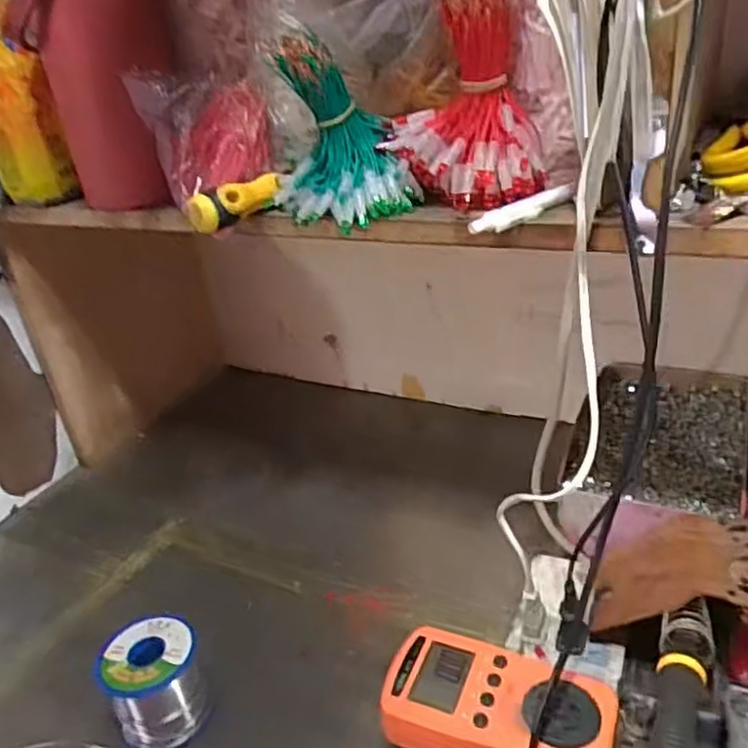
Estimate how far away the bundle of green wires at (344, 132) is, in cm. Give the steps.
Edges: (284, 24), (377, 220)
Physical span ≈ 14.4 cm
Span in pixels = √((377 − 284)² + (220 − 24)²) = 217 px
Focal length ≈ 690 px
Depth = focal length × physical span ÷ span in pixels = 690 × 14.4 ÷ 217 = 45.8 cm
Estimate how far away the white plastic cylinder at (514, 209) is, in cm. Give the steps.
Edges: (468, 230), (574, 192)
Physical span ≈ 6.7 cm
Span in pixels = √((574 − 468)² + (230 − 192)²) = 113 px
Depth = focal length × physical span ÷ span in pixels = 690 × 6.7 ÷ 113 = 40.9 cm
